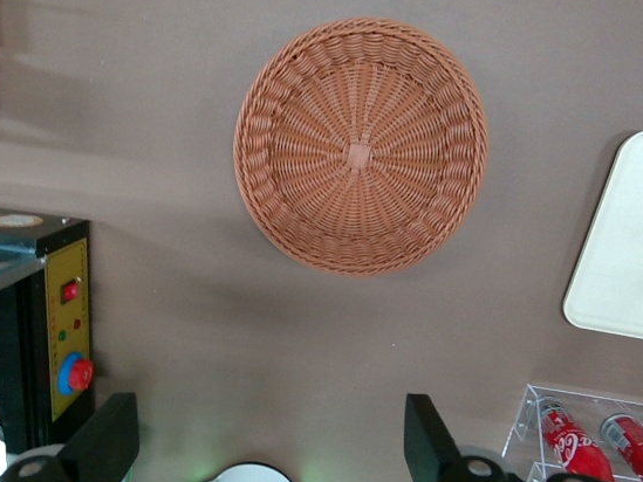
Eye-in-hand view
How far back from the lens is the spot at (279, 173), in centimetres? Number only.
58.2
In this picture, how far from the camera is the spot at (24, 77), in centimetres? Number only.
57.2
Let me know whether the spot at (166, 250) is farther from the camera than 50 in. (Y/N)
N.
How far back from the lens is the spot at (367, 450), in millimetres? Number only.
693
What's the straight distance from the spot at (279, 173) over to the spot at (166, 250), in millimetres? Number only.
193
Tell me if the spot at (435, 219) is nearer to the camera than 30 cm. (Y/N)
N.
